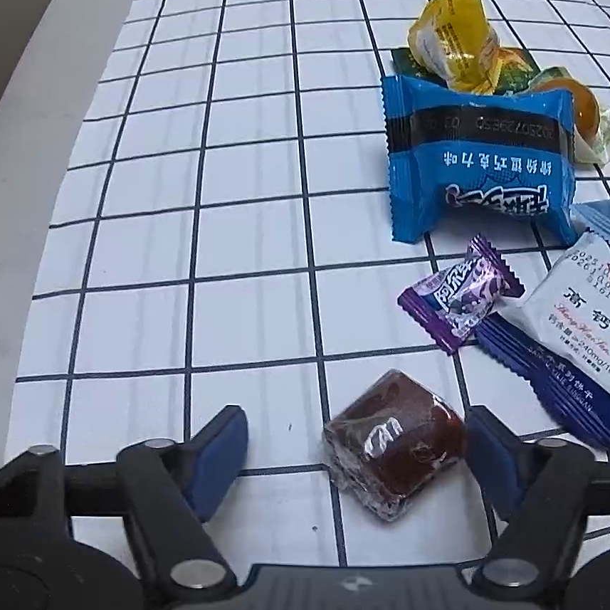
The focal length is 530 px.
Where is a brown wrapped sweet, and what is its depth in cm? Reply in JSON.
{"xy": [395, 448], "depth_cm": 14.3}
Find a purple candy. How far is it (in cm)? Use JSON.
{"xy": [460, 294], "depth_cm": 18.7}
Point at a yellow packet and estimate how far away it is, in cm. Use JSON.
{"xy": [453, 35], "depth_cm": 22.6}
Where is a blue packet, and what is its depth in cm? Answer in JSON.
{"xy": [478, 156], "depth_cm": 18.9}
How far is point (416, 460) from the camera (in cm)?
14.3
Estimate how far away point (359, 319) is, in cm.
19.2
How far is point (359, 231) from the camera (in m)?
0.214
